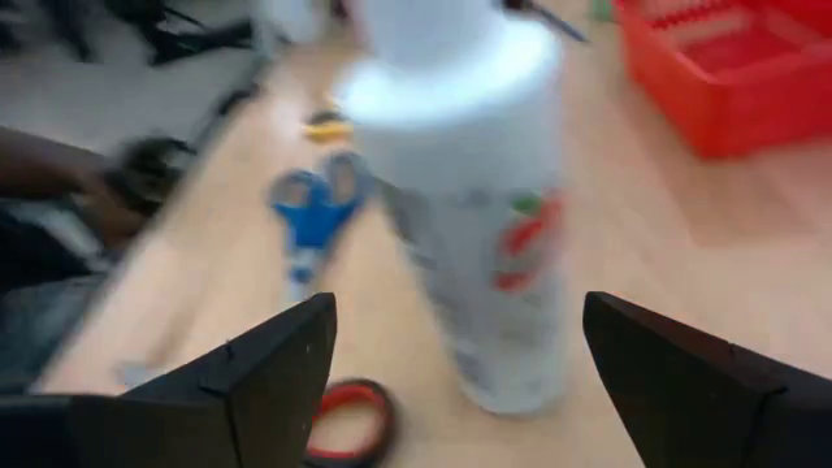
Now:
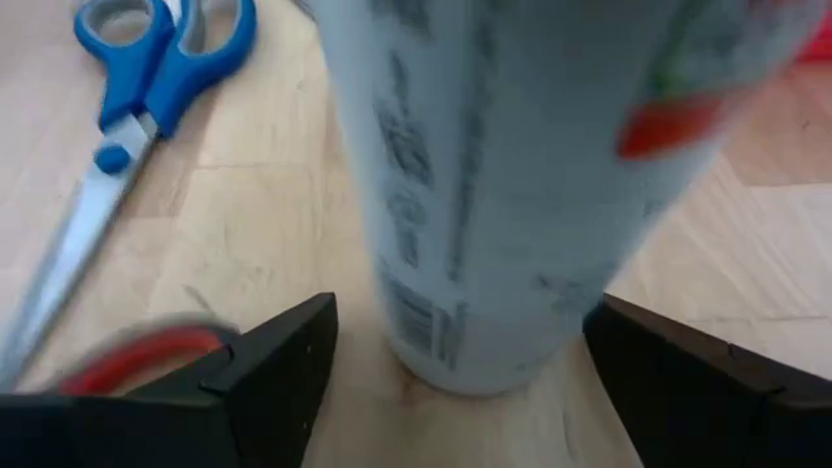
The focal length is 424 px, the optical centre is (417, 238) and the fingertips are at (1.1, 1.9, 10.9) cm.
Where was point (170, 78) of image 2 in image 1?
[324, 222]
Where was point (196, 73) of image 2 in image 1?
[337, 216]
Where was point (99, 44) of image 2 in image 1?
[285, 207]
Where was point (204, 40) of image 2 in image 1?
[337, 194]
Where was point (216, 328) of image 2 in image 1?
[365, 382]
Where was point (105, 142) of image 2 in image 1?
[296, 264]
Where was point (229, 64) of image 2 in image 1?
[353, 208]
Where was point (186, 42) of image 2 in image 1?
[328, 197]
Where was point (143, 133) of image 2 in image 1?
[315, 256]
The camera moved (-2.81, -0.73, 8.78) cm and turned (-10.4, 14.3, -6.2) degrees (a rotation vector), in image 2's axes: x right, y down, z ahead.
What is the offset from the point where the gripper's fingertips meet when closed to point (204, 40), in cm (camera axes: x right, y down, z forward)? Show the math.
Match in image 1: (337, 194)
Lens distortion: small
Without the rotation = (337, 194) rotated by (10.4, -14.3, 6.2) degrees = (224, 90)
Shift in y = 90 - 40 = 50 px
Pixels from centre = 90 - 238 = -148 px
Depth = (focal length × move down - pixels from centre × move ahead) / shift = (424 × (-0.73) - (-148) × 8.78) / 50 = (-309.52 - (-1299.44)) / 50 = 989.92 / 50 = 19.8 cm
Right of the camera ≈ -10.1 cm
Down from the camera ≈ -9.3 cm
From the fingertips = (right, down, depth) - fingertips = (-10.1, -9.3, 19.8) - (1.1, 1.9, 10.9) = (-11.2, -11.2, 8.9) cm
Between the fingers? no
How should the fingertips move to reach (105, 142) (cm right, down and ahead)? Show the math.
Match in image 1: (296, 264)
Lens distortion: small
Without the rotation = (296, 264) rotated by (10.4, -14.3, 6.2) degrees = (170, 164)
Shift in x = 170 - 105 = 65 px
Pixels from centre = 170 - 417 = -247 px
Depth = (focal length × move right - pixels from centre × move ahead) / shift = (424 × (-2.81) - (-247) × 8.78) / 65 = (-1191.44 - (-2168.66)) / 65 = 977.22 / 65 = 15.0 cm
Right of the camera = (x - centre x) × depth / focal length = (105 - 417) × 15.0 / 424 = -11.0 cm
Down from the camera = (y - centre y) × depth / focal length = (142 - 238) × 15.0 / 424 = -3.4 cm
From the fingertips = (right, down, depth) - fingertips = (-11.0, -3.4, 15.0) - (1.1, 1.9, 10.9) = (-12.1, -5.3, 4.1) cm
Between the fingers? no
